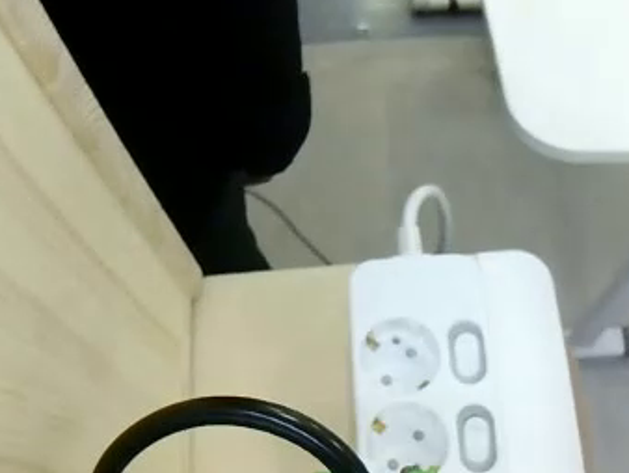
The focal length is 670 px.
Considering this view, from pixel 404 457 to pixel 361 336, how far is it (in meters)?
0.06

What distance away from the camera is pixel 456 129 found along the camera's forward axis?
1.60 meters

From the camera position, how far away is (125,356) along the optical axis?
0.27m

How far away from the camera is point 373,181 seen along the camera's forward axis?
1.55 meters

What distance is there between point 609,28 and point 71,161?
475 mm

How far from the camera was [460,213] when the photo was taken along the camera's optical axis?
1.49 metres

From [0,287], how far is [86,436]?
0.250ft

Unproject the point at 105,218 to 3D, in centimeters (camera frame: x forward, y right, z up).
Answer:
(25.9, -8.3, 0.8)

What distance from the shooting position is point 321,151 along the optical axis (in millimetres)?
1608

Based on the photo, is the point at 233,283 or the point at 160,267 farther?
the point at 233,283

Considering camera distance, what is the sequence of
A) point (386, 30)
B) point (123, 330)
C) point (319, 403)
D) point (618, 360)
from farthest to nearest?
point (386, 30), point (618, 360), point (319, 403), point (123, 330)

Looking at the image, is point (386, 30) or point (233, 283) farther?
point (386, 30)

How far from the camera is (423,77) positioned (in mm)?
1683

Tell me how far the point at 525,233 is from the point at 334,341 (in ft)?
3.90

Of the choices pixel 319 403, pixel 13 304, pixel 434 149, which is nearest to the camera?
pixel 13 304

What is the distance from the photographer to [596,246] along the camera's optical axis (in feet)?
4.66

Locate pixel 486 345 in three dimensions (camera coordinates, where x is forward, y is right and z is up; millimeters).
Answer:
(310, 82, -51)

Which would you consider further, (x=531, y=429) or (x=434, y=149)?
(x=434, y=149)

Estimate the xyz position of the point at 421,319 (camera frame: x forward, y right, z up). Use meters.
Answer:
(0.318, 0.051, -0.039)

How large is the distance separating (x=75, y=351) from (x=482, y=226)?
4.350ft

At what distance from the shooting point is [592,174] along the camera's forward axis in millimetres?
1506

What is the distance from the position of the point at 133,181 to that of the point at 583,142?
340mm

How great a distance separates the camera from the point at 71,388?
0.22m
